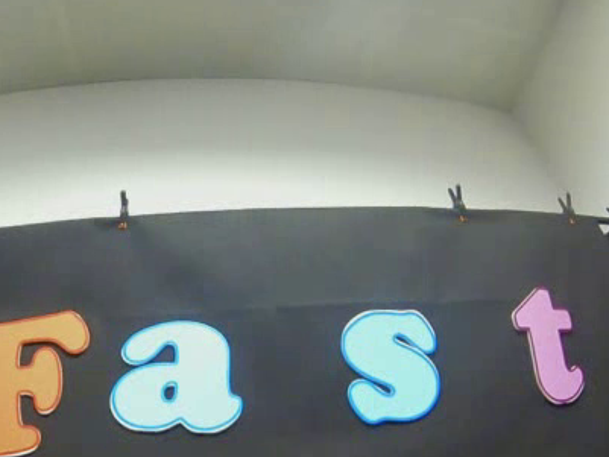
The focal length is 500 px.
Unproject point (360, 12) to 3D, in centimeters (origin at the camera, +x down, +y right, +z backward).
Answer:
(-102.8, 32.0, -184.7)

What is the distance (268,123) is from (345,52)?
557 millimetres

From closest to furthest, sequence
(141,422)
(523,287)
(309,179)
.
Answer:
1. (141,422)
2. (523,287)
3. (309,179)

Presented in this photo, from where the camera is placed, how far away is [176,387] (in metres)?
0.63

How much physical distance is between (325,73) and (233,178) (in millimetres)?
817

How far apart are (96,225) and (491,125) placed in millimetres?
2003

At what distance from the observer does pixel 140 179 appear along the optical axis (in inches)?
68.04

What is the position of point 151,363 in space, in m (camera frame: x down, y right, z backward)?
(0.221, -0.218, -0.641)

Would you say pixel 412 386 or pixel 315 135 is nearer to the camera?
pixel 412 386

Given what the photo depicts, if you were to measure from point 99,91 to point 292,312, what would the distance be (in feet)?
5.60

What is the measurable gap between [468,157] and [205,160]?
112.9 centimetres

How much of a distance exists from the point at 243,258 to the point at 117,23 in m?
1.51

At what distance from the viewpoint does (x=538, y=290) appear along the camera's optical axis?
81.6 cm

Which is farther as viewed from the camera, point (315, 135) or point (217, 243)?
point (315, 135)

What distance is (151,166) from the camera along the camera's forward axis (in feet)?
5.79

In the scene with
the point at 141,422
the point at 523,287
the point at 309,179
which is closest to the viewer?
the point at 141,422

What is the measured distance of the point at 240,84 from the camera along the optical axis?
6.697ft

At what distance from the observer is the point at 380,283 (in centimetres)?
77.7

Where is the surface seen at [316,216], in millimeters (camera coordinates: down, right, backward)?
(-25, 22, -857)

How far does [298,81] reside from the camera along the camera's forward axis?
2.16 metres

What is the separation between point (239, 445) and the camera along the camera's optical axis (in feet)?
1.94

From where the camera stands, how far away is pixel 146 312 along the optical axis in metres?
0.69
